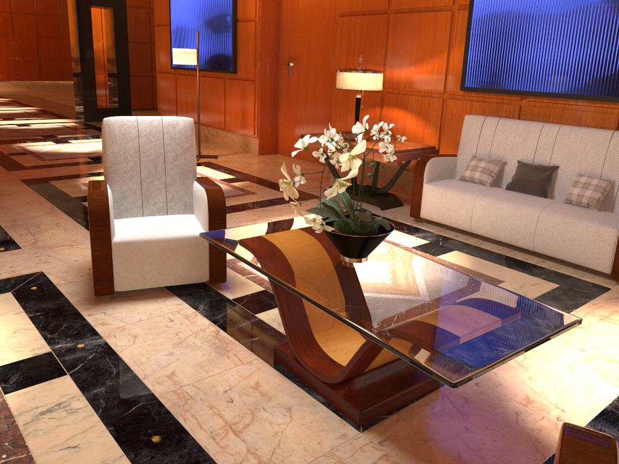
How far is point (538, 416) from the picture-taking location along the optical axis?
2134mm

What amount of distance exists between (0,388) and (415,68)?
4.50 m

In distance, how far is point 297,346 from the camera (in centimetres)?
233

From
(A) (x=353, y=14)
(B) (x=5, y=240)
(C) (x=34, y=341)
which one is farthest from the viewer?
(A) (x=353, y=14)

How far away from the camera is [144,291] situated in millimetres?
3123

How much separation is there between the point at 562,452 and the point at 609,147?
3.35 meters

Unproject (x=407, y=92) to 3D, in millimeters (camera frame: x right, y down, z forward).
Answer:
(1012, -1215, 5520)

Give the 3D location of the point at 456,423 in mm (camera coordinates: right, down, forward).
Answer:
(566, 824, 2070)

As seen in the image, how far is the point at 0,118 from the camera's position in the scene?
10.9 m

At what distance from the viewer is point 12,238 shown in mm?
3917

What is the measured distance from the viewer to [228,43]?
25.5ft

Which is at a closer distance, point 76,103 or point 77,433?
point 77,433

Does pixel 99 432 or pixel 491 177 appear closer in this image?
pixel 99 432

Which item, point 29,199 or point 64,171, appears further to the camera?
point 64,171

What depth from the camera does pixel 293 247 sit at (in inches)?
98.1

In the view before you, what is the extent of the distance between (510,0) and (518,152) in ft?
4.25

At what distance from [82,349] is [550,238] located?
307 centimetres

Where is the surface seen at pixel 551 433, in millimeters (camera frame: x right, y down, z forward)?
(921, 848, 2037)

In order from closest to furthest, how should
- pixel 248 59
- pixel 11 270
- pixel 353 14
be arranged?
1. pixel 11 270
2. pixel 353 14
3. pixel 248 59

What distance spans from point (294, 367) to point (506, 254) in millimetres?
2309

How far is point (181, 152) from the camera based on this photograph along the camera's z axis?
3.33 metres

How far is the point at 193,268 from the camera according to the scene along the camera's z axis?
309cm

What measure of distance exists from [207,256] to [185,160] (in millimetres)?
655
